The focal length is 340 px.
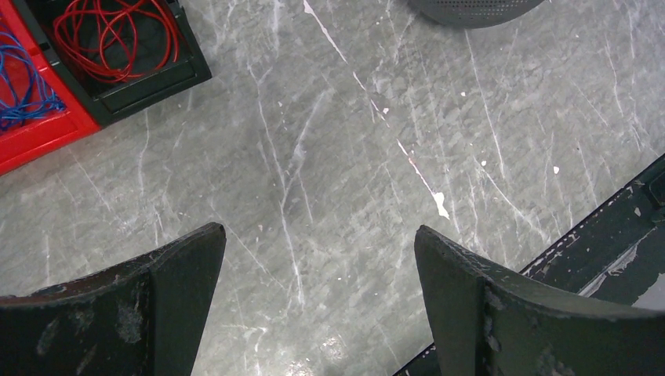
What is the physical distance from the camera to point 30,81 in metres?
0.34

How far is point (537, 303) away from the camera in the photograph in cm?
6.4

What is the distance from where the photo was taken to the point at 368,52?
43.0 cm

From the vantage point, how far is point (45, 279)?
0.32 meters

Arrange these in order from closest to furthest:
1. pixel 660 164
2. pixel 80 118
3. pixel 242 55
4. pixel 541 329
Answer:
pixel 541 329 < pixel 80 118 < pixel 242 55 < pixel 660 164

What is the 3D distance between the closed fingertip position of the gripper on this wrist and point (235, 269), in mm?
236

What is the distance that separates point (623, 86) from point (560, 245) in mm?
274

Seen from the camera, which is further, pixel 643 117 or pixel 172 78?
pixel 643 117

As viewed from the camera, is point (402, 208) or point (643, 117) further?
point (643, 117)

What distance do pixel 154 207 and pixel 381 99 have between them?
0.29 meters

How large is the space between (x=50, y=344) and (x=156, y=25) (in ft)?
1.35

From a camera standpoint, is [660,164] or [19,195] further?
[660,164]

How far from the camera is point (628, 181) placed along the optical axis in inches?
18.31

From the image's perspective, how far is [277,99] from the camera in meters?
0.40

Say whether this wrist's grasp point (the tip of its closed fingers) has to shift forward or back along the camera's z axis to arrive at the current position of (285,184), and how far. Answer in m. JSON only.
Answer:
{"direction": "forward", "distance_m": 0.231}

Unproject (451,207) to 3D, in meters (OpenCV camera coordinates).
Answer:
(0.145, 0.021, 0.411)

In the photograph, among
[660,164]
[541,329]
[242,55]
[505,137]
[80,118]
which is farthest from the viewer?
[660,164]

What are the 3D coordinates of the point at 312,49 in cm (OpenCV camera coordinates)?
(-2.4, -17.3, 41.7)

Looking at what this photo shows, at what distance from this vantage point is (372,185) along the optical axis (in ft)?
1.31

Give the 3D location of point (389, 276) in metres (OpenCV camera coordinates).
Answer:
(0.065, 0.098, 0.382)

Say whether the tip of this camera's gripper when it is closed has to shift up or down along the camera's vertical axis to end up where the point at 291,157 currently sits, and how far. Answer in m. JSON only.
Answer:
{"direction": "up", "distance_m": 0.055}

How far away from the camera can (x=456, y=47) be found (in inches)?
17.92

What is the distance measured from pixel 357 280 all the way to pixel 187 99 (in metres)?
0.28

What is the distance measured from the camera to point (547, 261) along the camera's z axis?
1.378ft

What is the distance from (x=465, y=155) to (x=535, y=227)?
12.7 cm

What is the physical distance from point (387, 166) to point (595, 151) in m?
0.31

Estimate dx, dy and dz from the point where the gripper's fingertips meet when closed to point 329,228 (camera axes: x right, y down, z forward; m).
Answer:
(0.004, 0.025, 0.231)
